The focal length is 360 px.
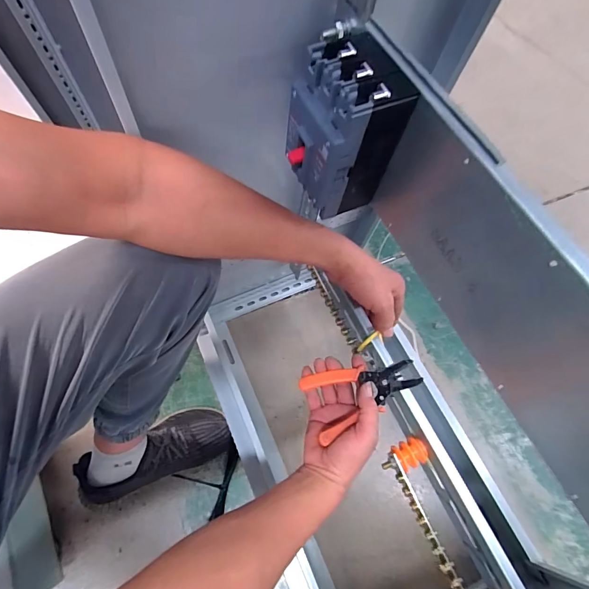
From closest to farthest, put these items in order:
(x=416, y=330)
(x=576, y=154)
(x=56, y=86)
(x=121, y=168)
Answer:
1. (x=121, y=168)
2. (x=56, y=86)
3. (x=416, y=330)
4. (x=576, y=154)

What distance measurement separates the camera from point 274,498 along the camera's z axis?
39.7 centimetres

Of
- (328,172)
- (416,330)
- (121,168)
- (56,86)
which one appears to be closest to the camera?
(121,168)

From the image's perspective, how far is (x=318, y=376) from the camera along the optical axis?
1.662ft

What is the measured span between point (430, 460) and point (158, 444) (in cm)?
42.9

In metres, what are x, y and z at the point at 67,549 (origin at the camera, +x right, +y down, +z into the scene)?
(-0.408, 0.456, 0.624)

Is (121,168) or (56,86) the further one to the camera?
(56,86)

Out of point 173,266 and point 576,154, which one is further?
point 576,154

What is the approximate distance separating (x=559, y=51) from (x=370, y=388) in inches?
68.53

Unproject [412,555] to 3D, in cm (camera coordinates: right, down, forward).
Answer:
(20.7, 46.5, 67.6)

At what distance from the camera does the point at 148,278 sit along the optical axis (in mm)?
341

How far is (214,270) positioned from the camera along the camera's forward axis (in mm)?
390

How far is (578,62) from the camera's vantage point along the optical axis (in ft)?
4.738

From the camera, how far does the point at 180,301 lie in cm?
36.0

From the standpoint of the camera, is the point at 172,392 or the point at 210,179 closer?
the point at 210,179

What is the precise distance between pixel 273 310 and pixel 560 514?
677 mm

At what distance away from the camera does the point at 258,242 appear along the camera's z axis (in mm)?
354

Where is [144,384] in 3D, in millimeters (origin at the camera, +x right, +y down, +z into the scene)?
(-191, 113, 441)

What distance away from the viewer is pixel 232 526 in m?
0.355

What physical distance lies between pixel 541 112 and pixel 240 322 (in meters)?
1.087

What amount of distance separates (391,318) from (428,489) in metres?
0.452

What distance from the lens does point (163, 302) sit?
0.352 m

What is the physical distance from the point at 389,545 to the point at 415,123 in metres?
0.707
